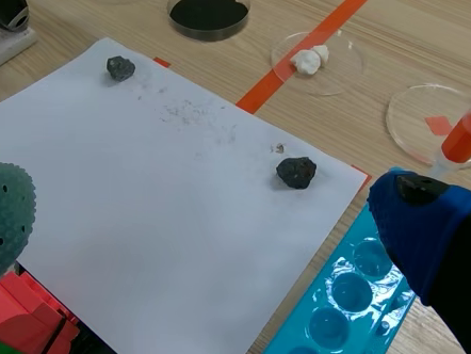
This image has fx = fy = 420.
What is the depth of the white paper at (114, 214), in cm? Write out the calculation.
True size ≈ 21.3 cm
Opposite edges: (57, 297), (203, 88)
Apparent size = √((203 − 57)² + (297 − 88)²) = 255 px
Distance from the camera = focal length × true size / apparent size = 420 × 21.3 / 255 = 35.1 cm
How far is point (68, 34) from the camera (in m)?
0.434
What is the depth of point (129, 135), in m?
0.357
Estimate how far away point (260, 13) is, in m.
0.451
